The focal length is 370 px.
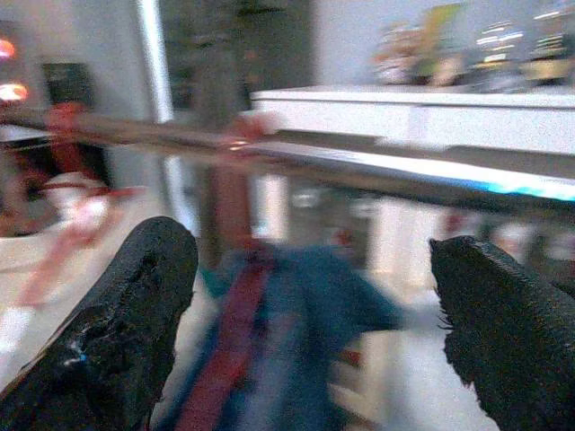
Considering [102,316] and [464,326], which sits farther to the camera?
[464,326]

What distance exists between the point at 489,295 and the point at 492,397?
0.021m

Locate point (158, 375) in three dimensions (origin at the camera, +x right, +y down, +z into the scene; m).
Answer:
(-0.026, 0.033, 0.072)

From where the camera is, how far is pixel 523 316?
0.066 meters

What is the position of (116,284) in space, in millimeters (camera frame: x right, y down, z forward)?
(-31, 13, 66)

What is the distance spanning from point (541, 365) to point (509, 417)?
15mm

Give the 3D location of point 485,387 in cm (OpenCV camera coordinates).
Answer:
(4.2, 3.7, 7.7)

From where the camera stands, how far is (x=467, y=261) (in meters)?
0.084

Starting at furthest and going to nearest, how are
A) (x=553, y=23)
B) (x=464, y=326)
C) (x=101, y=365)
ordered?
(x=553, y=23) > (x=464, y=326) > (x=101, y=365)

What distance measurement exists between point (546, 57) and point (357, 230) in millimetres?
588

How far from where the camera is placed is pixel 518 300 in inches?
2.68

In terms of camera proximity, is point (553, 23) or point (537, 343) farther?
point (553, 23)

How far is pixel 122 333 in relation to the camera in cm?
6.2

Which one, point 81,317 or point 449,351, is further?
point 449,351

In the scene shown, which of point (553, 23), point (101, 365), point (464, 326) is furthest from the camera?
point (553, 23)

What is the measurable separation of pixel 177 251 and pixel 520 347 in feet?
0.240

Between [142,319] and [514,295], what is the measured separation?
0.070 meters

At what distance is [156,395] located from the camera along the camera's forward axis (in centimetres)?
7.3

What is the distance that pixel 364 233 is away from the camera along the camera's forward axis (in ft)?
2.941

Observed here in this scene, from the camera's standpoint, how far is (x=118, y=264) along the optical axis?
0.072 meters

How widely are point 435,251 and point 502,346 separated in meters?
0.032

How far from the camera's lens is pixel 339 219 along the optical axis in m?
0.934

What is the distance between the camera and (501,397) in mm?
71
